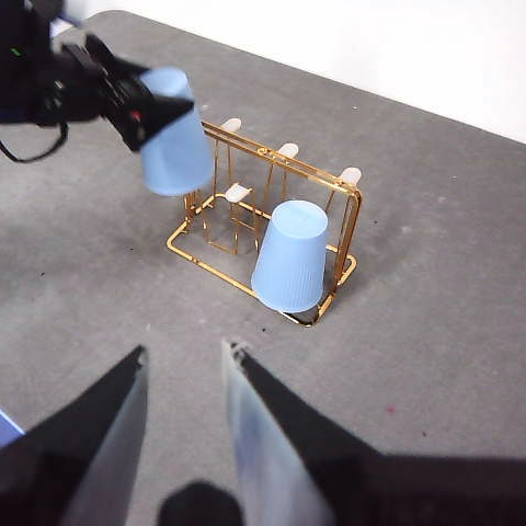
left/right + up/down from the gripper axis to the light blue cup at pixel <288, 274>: Move 0.097 m right and 0.123 m down.
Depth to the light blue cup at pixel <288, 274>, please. I'd say 0.506 m.
